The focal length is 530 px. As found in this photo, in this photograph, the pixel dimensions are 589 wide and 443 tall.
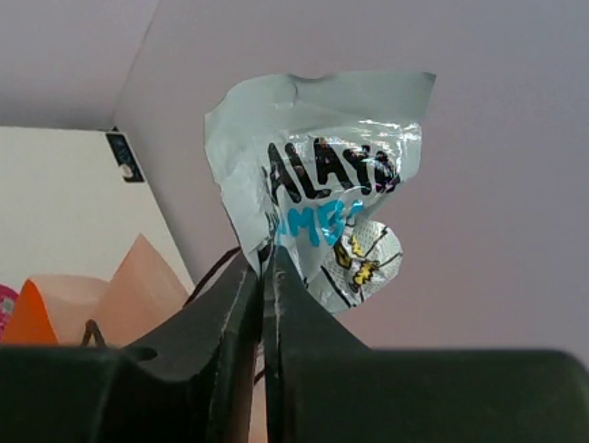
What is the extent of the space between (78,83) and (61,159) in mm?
130

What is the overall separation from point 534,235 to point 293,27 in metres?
0.34

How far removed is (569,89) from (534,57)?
0.04m

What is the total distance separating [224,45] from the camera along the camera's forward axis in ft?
2.24

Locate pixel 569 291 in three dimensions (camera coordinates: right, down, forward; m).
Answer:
(0.210, 0.053, 0.409)

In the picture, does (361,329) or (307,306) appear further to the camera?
(361,329)

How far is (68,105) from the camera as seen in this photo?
2.761 ft

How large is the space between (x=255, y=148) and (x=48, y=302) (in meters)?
0.26

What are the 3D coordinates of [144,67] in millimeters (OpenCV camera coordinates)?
(-236, -243, 822)

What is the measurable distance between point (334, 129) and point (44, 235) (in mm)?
638

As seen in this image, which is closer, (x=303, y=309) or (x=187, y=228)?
(x=303, y=309)

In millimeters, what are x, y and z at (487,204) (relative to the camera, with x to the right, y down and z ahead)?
(164, -15, 452)

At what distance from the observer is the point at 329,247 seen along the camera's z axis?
5.75 inches

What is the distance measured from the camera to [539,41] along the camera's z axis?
16.14 inches

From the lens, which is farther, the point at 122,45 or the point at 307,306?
the point at 122,45

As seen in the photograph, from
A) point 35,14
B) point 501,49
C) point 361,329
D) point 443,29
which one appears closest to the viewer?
point 501,49

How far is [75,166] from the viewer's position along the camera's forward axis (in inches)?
30.95

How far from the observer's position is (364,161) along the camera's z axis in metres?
0.14

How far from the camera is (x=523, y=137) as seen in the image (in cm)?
42.8

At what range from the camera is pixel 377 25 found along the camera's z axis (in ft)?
1.69

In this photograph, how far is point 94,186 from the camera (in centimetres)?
78.1

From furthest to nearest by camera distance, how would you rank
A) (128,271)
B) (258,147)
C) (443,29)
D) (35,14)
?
(35,14)
(443,29)
(128,271)
(258,147)

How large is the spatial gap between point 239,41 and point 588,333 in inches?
19.63
